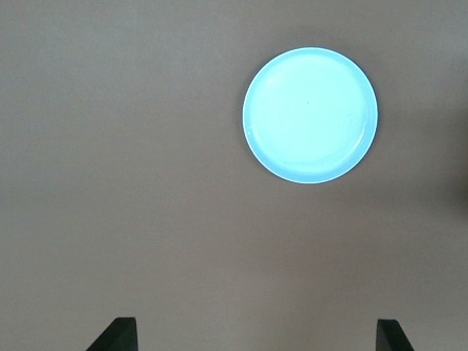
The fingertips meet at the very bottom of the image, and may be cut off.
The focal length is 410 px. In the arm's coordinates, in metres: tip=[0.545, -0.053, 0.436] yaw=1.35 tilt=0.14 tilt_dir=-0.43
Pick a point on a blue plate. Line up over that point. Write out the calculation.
Blue plate: pixel (310, 105)
Going straight down, the gripper lands at: (283, 163)
Gap right in the picture ≈ 0.039 m
Gap up in the picture ≈ 0.083 m
Picture right, in the arm's axes = (cos(yaw), sin(yaw)) = (cos(1.35), sin(1.35)) = (0.219, 0.976)
Picture up, in the arm's axes = (-sin(yaw), cos(yaw)) = (-0.976, 0.219)
Move = gap right * picture right + gap up * picture up = 0.039 * (0.219, 0.976) + 0.083 * (-0.976, 0.219) = (-0.072, 0.056) m
New position = tip + move = (0.545, -0.053) + (-0.072, 0.056) = (0.473, 0.003) m
Length of the move = sqrt((-0.072)^2 + 0.056^2) = 0.091 m
Lined up before moving (within 0.02 m)? 0.091 >= 0.02, so no
